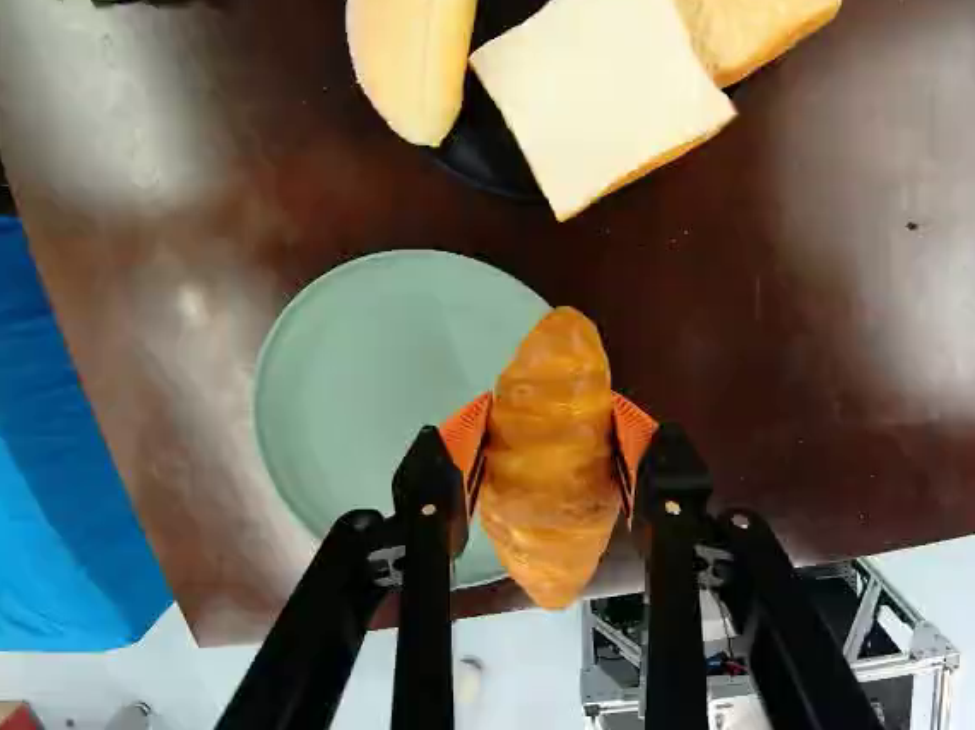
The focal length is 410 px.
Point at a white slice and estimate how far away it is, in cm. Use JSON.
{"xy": [606, 79], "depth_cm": 21.8}
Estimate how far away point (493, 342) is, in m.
0.283
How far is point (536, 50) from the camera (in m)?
0.223
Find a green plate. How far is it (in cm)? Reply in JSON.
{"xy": [360, 390], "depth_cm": 29.9}
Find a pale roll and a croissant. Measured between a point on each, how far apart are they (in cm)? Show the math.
Pale roll: pixel (413, 31), depth ≈ 20.5 cm
Croissant: pixel (553, 491), depth ≈ 15.7 cm
Gap across the image ≈ 22.9 cm
Depth gap = 20.5 - 15.7 = 4.8 cm
Straight-line distance = √(gap across the image² + depth gap²) = √(22.9² + 4.8²) = 23.4 cm
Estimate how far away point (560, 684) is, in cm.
131.3
